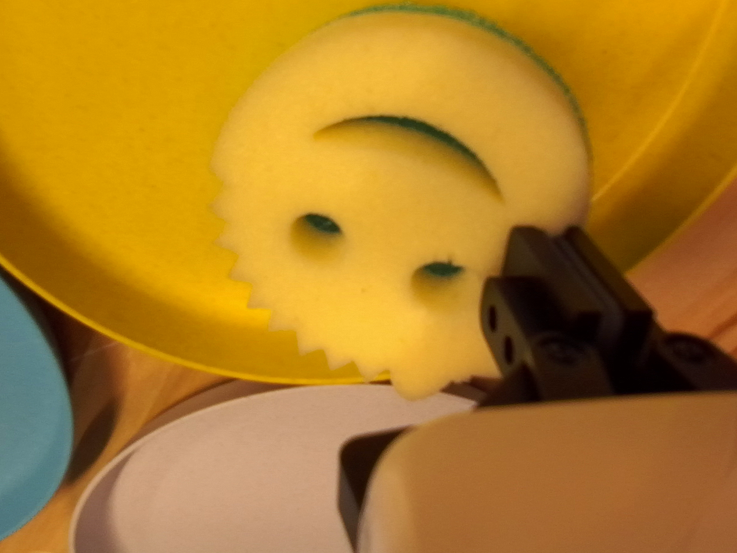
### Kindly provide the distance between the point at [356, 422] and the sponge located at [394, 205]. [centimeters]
15.0 cm.

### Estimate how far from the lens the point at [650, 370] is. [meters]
0.119 m.

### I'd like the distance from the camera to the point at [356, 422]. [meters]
0.282 m.

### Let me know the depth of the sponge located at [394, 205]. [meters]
0.159 m.

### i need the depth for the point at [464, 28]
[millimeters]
140 mm.

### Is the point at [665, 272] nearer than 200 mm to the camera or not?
No.

